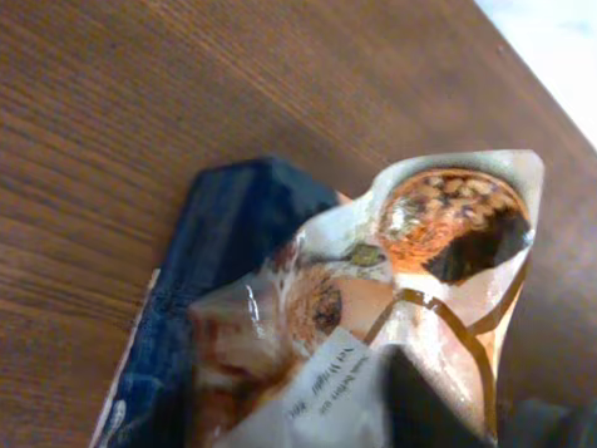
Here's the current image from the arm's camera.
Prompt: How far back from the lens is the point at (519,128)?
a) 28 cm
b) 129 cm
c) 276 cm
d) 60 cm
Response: a

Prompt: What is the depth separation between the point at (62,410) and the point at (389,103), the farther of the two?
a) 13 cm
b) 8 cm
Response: b

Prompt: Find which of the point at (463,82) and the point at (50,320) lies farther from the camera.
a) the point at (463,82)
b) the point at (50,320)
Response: a

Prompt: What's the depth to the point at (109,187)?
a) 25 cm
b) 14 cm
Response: b

